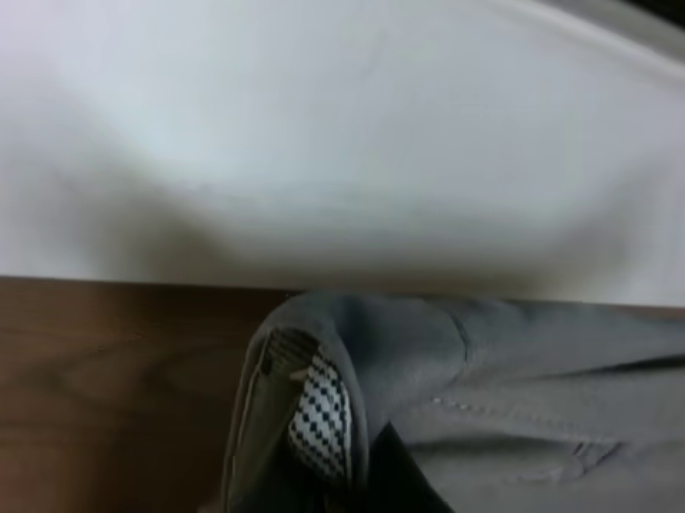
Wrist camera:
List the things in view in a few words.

Grey cloth, checked fabric, wooden surface, white wall

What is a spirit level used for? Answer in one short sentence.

It is used to check whether a surface is level or upright.

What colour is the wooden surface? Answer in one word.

Brown

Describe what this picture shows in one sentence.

A piece of grey fabric with stitched seams lies on a brown wooden surface in front of a plain white wall, with a black and white checked patch visible in its fold.

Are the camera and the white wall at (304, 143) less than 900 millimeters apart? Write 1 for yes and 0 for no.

1

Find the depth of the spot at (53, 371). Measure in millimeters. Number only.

396

